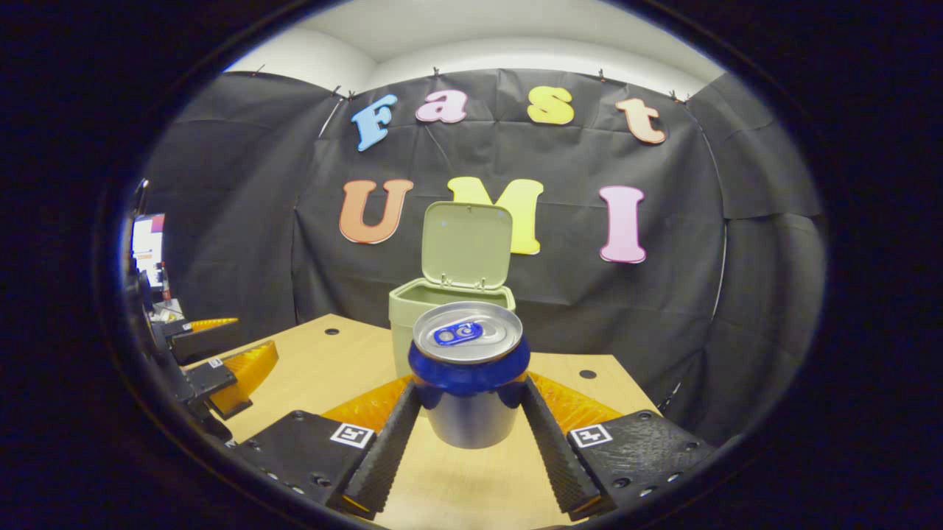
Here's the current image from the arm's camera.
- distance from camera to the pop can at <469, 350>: 9.6 cm
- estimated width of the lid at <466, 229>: 19.3 cm
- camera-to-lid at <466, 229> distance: 49.2 cm
